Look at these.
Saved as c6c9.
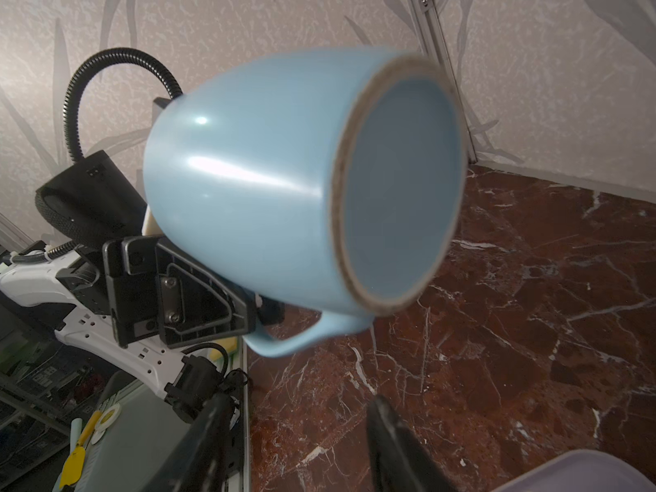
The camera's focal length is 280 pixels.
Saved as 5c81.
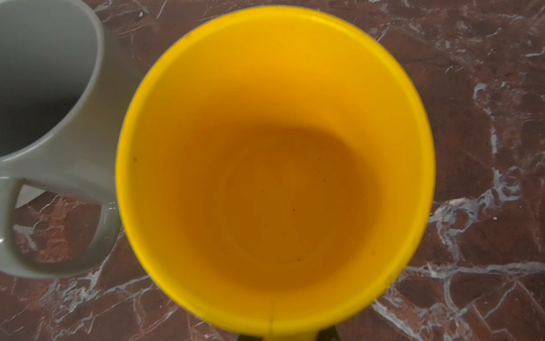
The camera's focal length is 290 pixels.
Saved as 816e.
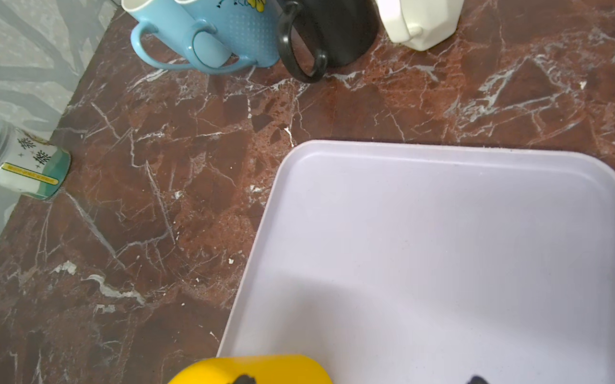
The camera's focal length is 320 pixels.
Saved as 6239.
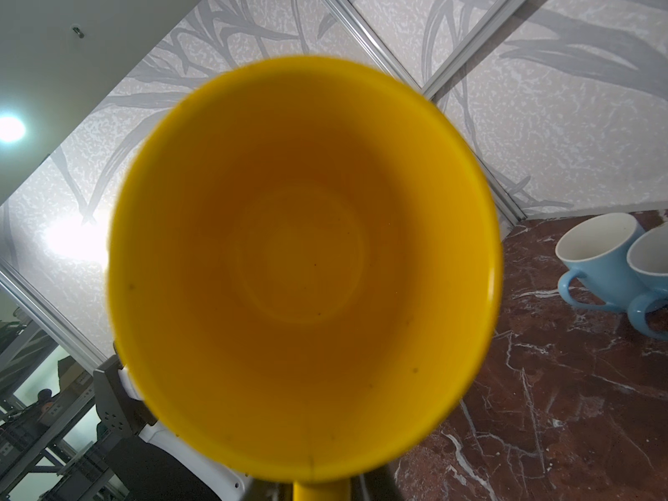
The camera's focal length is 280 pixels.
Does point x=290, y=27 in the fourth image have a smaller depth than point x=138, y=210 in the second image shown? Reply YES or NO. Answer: NO
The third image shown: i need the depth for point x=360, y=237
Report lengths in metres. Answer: 0.26
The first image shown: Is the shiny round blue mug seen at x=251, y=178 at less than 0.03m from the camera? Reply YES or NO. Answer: NO
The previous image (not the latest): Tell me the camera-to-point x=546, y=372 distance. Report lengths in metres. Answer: 0.17
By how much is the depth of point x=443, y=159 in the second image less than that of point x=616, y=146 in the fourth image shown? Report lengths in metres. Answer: 0.30
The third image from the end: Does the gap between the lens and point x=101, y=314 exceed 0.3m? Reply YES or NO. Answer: NO
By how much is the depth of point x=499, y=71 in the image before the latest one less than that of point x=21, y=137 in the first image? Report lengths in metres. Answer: 0.25
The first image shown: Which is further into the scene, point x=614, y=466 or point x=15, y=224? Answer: point x=15, y=224
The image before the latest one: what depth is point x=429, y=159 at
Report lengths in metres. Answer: 0.25
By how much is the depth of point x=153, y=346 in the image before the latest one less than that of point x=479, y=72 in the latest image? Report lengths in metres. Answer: 0.25
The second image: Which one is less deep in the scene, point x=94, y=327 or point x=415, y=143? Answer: point x=415, y=143
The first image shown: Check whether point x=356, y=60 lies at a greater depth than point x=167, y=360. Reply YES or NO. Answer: NO
